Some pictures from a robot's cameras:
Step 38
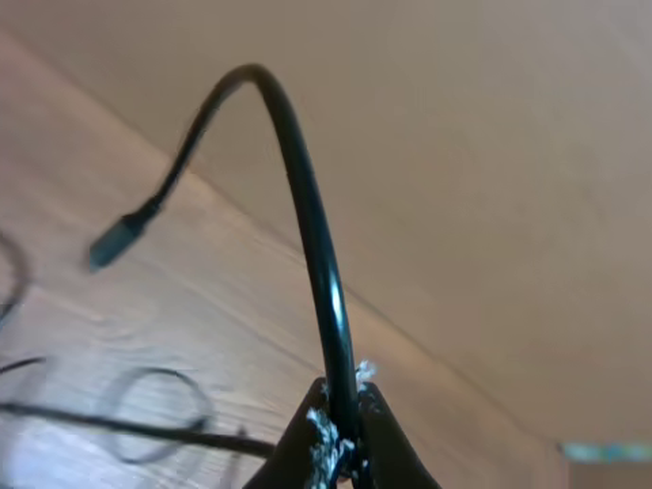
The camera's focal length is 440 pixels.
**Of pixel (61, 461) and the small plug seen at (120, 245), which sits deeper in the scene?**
The small plug seen at (120, 245) lies farther out.

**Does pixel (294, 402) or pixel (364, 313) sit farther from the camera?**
Pixel (364, 313), by depth.

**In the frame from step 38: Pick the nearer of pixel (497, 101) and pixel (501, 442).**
Going with pixel (497, 101).

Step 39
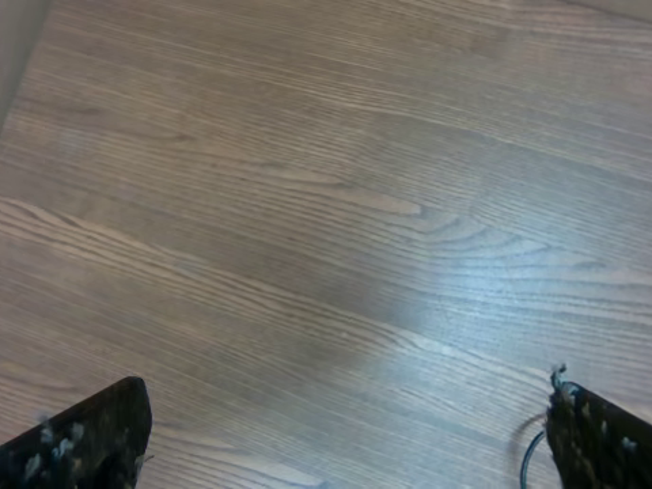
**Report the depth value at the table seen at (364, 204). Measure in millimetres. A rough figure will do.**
Its depth is about 450 millimetres.

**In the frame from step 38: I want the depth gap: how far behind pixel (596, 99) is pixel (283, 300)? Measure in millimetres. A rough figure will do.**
The gap is 282 millimetres.

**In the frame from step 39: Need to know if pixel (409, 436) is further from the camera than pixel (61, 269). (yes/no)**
No

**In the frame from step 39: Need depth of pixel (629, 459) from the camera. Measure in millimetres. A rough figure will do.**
Somewhere near 65 millimetres.

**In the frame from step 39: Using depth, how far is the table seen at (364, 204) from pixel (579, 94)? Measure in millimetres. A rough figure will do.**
Roughly 248 millimetres in a straight line.

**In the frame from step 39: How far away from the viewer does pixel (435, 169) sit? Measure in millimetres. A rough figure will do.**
Close to 445 millimetres.

